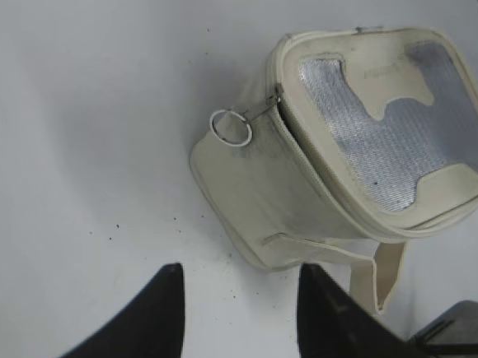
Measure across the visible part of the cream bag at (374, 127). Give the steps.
Real size: about 23.1 cm
Edges: (249, 262), (452, 45)
Size in pixels = sqrt((452 - 249)^2 + (262 - 45)^2) = 297 px
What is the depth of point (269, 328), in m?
0.327
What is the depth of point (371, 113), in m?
0.263
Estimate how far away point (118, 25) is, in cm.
37.6
